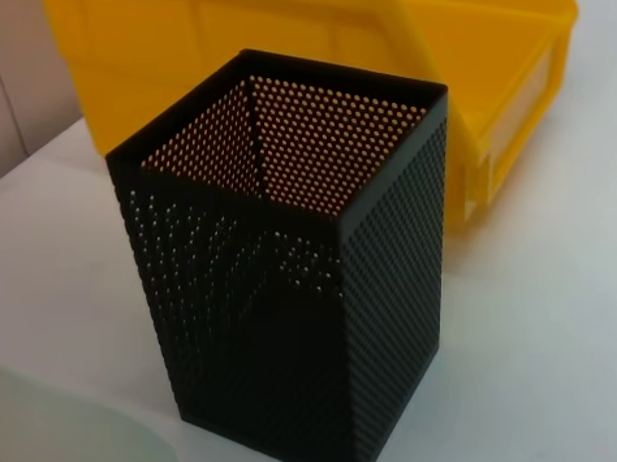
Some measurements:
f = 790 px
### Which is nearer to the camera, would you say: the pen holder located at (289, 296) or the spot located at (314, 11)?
the pen holder

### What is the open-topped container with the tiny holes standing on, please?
It is standing on a pale, whitish surface.

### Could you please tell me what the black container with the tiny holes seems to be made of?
It seems to be made of perforated metal.

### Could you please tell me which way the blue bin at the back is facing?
The bin is yellow, not blue.

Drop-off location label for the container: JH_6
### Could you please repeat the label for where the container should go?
The container should go to the location labelled JH_6.

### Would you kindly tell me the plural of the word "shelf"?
Shelves

